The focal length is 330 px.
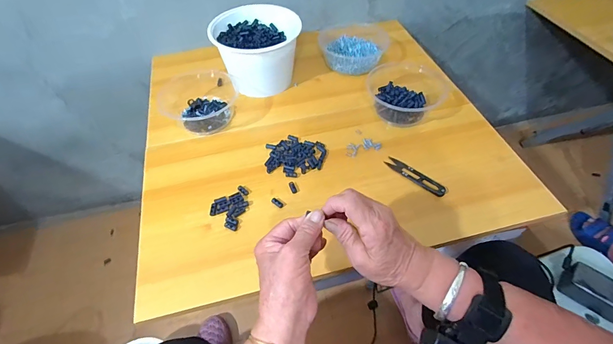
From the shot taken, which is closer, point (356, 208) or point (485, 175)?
point (356, 208)

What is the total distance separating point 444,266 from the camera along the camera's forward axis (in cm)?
31.8

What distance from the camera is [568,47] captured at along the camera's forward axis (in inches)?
34.28

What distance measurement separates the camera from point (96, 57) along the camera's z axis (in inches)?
27.53

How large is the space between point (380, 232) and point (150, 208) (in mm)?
330

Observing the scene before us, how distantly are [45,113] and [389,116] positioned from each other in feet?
2.490

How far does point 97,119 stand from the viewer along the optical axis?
79.8cm

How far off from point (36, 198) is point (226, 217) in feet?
2.653

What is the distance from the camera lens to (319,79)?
0.655 meters

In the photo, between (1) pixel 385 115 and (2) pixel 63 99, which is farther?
(2) pixel 63 99

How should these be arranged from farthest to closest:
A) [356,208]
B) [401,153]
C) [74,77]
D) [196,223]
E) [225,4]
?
[74,77]
[225,4]
[401,153]
[196,223]
[356,208]

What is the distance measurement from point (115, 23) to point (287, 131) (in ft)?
1.392

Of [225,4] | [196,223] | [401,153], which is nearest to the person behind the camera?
[196,223]

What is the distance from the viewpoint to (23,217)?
991mm

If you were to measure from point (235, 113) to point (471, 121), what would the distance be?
1.345 feet

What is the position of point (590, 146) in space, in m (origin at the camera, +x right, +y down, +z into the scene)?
(0.843, -0.075, 0.982)

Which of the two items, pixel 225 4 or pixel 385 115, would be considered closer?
pixel 385 115

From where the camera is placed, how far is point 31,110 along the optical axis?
741mm

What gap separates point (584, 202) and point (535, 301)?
0.898 metres

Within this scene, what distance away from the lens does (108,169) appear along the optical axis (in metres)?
0.897

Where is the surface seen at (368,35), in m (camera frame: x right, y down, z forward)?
(0.127, -0.279, 0.678)

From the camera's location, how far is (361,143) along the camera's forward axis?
1.788 ft

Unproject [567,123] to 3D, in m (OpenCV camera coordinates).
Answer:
(0.838, -0.155, 1.064)
